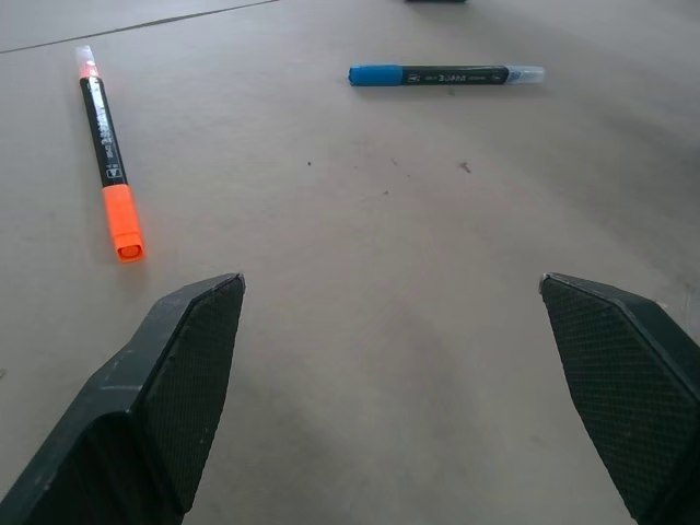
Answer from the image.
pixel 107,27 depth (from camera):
242 mm.
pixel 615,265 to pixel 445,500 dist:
135 mm.
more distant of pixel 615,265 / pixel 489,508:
Pixel 615,265.
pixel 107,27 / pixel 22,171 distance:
126 mm.
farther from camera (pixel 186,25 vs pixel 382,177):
Pixel 186,25.
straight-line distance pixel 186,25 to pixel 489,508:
293 mm.
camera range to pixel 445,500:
117 mm.
